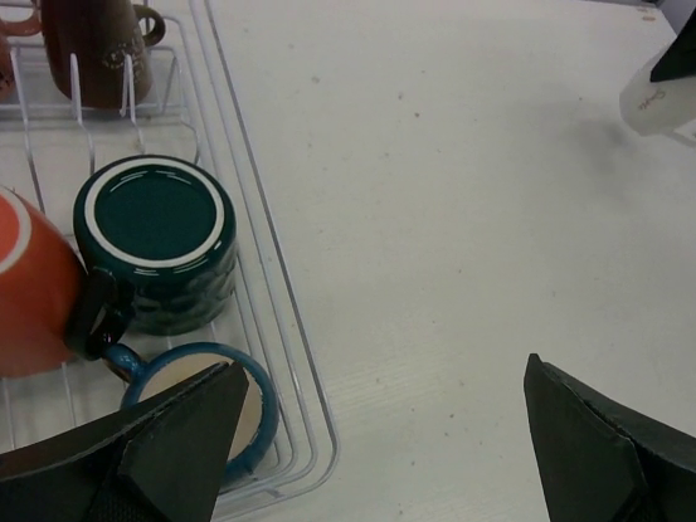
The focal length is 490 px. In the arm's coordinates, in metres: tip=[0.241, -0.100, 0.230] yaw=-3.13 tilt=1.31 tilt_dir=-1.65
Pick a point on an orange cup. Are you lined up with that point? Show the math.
Orange cup: at (38, 269)
Spot straight below the gripper: (288, 472)
Offset right in the picture ≈ -0.137 m
Offset up in the picture ≈ 0.072 m
Picture right, in the arm's axes = (cos(yaw), sin(yaw)) = (cos(-3.13), sin(-3.13)) = (-1.000, -0.012)
Picture up, in the arm's axes = (-sin(yaw), cos(yaw)) = (0.012, -1.000)
Move = offset right · picture right + offset up · picture up = -0.137 · (-1.000, -0.012) + 0.072 · (0.012, -1.000) = (0.138, -0.070) m
Target = tip + move = (0.241, -0.100) + (0.138, -0.070) = (0.379, -0.170) m
Length of the move = √(0.138² + (-0.070)²) = 0.155 m
Lined up (within 0.02 m)? 0.155 ≥ 0.02, so no
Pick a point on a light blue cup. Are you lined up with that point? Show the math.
Light blue cup: at (175, 365)
Spot straight below the gripper: (288, 472)
Offset right in the picture ≈ -0.074 m
Offset up in the picture ≈ 0.042 m
Picture right, in the arm's axes = (cos(yaw), sin(yaw)) = (cos(-3.13), sin(-3.13)) = (-1.000, -0.012)
Picture up, in the arm's axes = (-sin(yaw), cos(yaw)) = (0.012, -1.000)
Move = offset right · picture right + offset up · picture up = -0.074 · (-1.000, -0.012) + 0.042 · (0.012, -1.000) = (0.075, -0.041) m
Target = tip + move = (0.241, -0.100) + (0.075, -0.041) = (0.316, -0.141) m
Length of the move = √(0.075² + (-0.041)²) = 0.085 m
Lined up (within 0.02 m)? 0.085 ≥ 0.02, so no
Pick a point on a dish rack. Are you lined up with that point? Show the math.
Dish rack: at (52, 141)
Spot straight below the gripper: (288, 472)
Offset right in the picture ≈ -0.201 m
Offset up in the picture ≈ 0.230 m
Picture right, in the arm's axes = (cos(yaw), sin(yaw)) = (cos(-3.13), sin(-3.13)) = (-1.000, -0.012)
Picture up, in the arm's axes = (-sin(yaw), cos(yaw)) = (0.012, -1.000)
Move = offset right · picture right + offset up · picture up = -0.201 · (-1.000, -0.012) + 0.230 · (0.012, -1.000) = (0.204, -0.228) m
Target = tip + move = (0.241, -0.100) + (0.204, -0.228) = (0.445, -0.328) m
Length of the move = √(0.204² + (-0.228)²) = 0.306 m
Lined up (within 0.02 m)? 0.306 ≥ 0.02, so no
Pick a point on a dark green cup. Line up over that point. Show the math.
Dark green cup: at (152, 216)
Spot straight below the gripper: (288, 472)
Offset right in the picture ≈ -0.098 m
Offset up in the picture ≈ 0.115 m
Picture right, in the arm's axes = (cos(yaw), sin(yaw)) = (cos(-3.13), sin(-3.13)) = (-1.000, -0.012)
Picture up, in the arm's axes = (-sin(yaw), cos(yaw)) = (0.012, -1.000)
Move = offset right · picture right + offset up · picture up = -0.098 · (-1.000, -0.012) + 0.115 · (0.012, -1.000) = (0.099, -0.114) m
Target = tip + move = (0.241, -0.100) + (0.099, -0.114) = (0.340, -0.214) m
Length of the move = √(0.099² + (-0.114)²) = 0.151 m
Lined up to begin with (within 0.02 m)? 0.151 ≥ 0.02, so no
